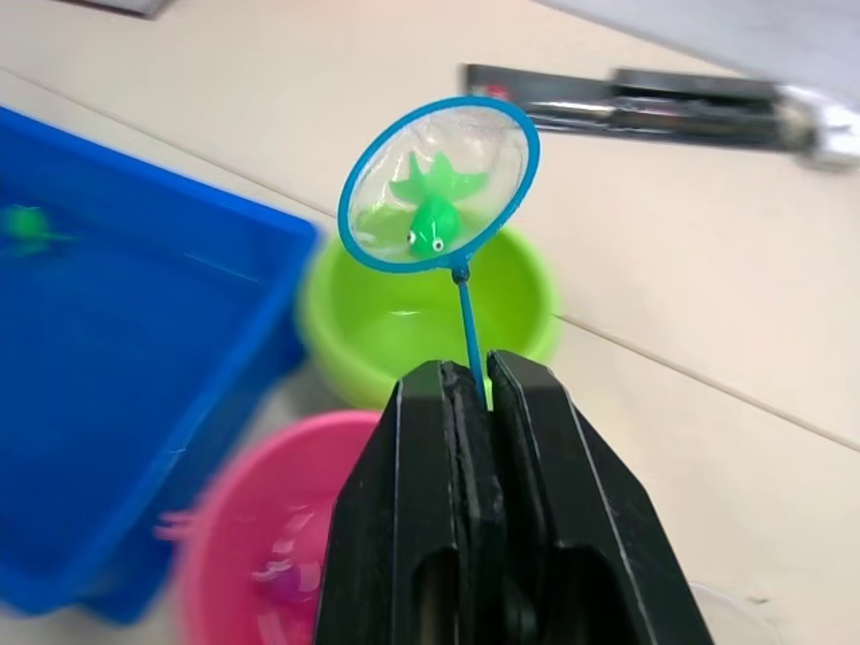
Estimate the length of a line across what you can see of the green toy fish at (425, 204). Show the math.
Actual size: about 3.3 cm
Opposite edges: (407, 239), (449, 161)
Size in pixels = sqrt((449 - 407)^2 + (239 - 161)^2) = 89 px
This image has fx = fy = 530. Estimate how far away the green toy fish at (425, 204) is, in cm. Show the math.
Distance from the camera = focal length * actual size / size in pixels = 530 * 3.3 / 89 = 19.7 cm
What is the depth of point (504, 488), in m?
0.068
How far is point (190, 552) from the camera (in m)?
0.186
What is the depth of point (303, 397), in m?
0.279
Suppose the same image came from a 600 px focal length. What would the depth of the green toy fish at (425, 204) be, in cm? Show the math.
Distance from the camera = focal length * actual size / size in pixels = 600 * 3.3 / 89 = 22.2 cm
